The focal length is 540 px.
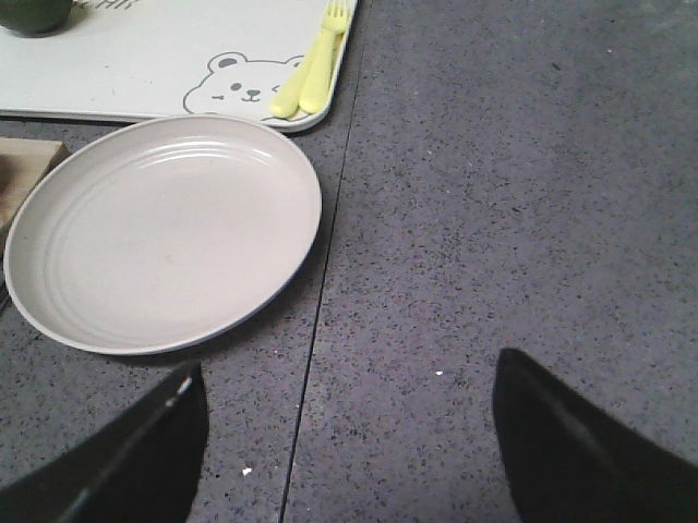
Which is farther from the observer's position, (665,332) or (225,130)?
(225,130)

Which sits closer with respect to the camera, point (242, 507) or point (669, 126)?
point (242, 507)

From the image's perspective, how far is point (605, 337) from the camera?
306mm

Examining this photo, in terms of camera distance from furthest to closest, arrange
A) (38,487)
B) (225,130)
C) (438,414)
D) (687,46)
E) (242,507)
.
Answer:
(687,46) → (225,130) → (438,414) → (242,507) → (38,487)

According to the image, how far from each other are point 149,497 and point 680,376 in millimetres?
295

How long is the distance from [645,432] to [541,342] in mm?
65

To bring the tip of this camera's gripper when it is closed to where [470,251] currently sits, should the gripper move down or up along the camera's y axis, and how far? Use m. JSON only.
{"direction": "up", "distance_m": 0.030}

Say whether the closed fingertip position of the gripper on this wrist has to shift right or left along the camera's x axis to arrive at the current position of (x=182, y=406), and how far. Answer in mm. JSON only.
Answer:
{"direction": "left", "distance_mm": 32}

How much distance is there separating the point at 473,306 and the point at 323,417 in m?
0.111

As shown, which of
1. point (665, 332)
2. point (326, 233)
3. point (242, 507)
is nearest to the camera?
point (242, 507)

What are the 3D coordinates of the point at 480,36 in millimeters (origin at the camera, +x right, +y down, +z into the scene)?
(126, -199, 505)

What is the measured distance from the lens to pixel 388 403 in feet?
0.943

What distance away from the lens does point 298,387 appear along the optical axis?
0.296 metres

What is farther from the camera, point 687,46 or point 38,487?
point 687,46

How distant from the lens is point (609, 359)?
0.977ft

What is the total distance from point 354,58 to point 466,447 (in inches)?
14.01

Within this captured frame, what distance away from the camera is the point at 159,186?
39.5cm

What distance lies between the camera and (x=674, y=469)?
2.75 inches

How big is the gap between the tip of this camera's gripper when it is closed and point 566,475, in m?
0.046

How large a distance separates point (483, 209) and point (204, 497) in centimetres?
24.5

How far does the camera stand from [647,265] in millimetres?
335

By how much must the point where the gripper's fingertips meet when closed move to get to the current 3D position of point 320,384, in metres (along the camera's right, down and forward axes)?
(-0.017, 0.043, 0.180)

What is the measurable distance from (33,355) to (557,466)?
320 mm

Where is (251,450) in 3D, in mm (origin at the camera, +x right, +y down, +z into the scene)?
(-48, 103, 276)

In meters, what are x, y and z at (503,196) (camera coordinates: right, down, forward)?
(0.110, -0.037, 0.377)

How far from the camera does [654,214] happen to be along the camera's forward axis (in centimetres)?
36.0

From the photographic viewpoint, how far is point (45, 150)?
413 mm
